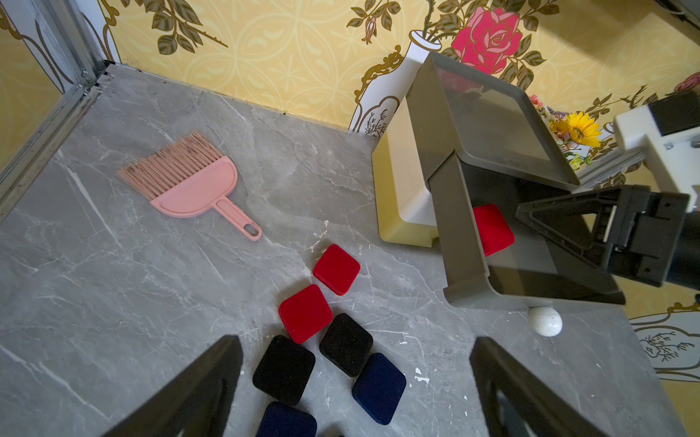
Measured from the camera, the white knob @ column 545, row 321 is 24cm away.
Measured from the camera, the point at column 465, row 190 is 25cm away.
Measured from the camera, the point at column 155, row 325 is 27cm away.
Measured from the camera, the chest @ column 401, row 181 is 38cm away.
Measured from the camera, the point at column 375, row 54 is 44cm away.
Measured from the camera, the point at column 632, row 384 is 48cm away.
